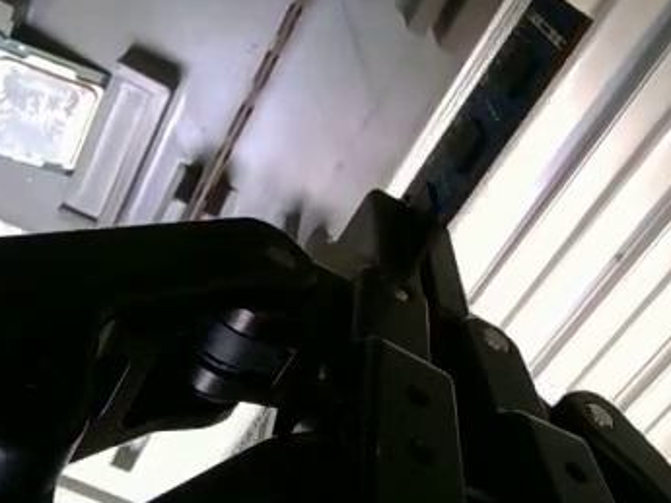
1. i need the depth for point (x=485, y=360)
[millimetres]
112
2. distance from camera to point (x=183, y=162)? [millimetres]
247
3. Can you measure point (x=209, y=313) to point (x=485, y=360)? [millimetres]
41
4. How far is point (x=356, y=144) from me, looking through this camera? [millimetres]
244
